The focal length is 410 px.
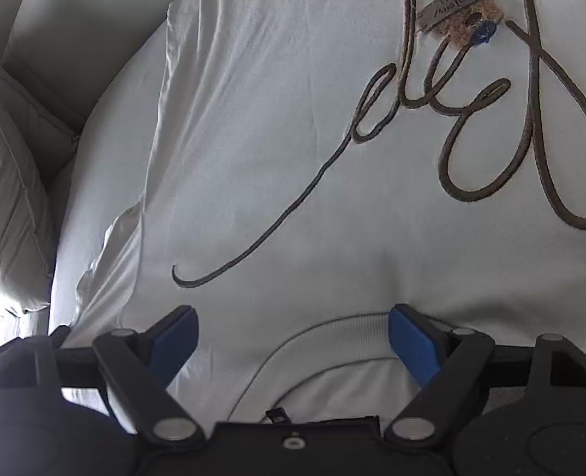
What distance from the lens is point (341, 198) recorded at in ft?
0.65

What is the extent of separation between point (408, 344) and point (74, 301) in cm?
50.9

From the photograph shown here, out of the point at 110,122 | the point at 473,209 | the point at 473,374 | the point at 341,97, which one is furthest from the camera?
the point at 110,122

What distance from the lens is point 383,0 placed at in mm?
216

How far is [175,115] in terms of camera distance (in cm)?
37.6

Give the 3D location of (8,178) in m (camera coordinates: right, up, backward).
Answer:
(-0.546, 0.106, -0.633)

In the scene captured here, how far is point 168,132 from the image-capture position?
37.5 cm

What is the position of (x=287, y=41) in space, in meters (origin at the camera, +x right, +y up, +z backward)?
(-0.004, 0.146, -0.277)

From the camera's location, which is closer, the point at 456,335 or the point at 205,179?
the point at 456,335

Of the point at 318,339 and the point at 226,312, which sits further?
the point at 226,312

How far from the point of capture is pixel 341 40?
0.23 meters

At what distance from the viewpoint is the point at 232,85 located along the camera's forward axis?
315mm

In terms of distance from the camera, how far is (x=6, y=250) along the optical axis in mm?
649

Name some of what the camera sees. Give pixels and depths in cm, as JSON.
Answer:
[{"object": "shirt", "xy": [342, 101], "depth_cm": 21.7}]

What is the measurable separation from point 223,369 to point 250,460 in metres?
0.18

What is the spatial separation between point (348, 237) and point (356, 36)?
5.06 inches

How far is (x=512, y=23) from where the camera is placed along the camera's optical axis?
0.15m

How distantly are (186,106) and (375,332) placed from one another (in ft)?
0.97
